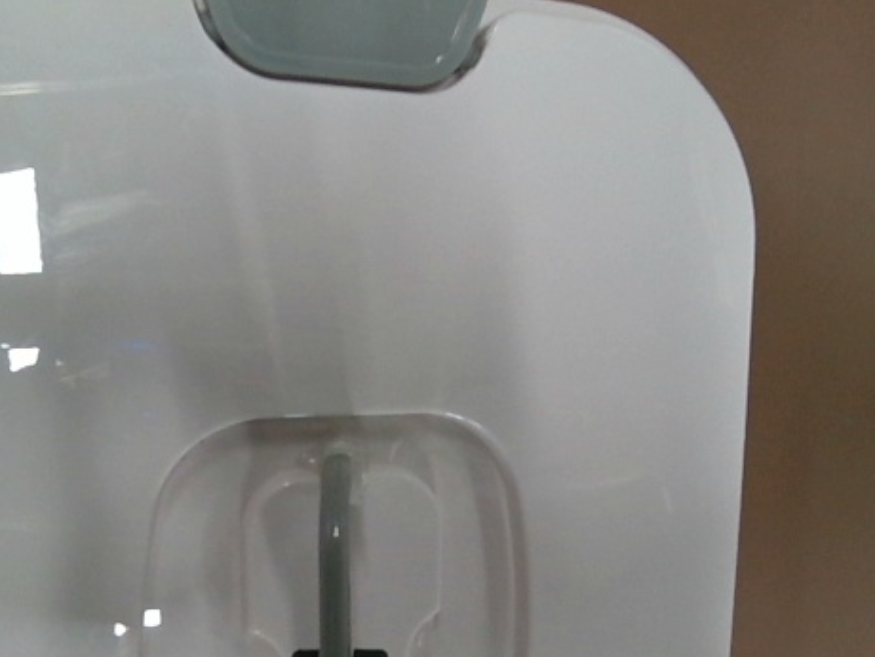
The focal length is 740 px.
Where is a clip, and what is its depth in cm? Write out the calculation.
Location: (339, 18)
Edges: (200, 20), (480, 20)
Span in pixels = 480 - 200 = 280 px
Physical span ≈ 7.6 cm
Depth = focal length × physical span / span in pixels = 740 × 7.6 / 280 = 20.1 cm
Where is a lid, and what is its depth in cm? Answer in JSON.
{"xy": [54, 427], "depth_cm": 20.1}
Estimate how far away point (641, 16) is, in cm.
32.4
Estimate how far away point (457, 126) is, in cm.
21.1
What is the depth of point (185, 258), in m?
0.202
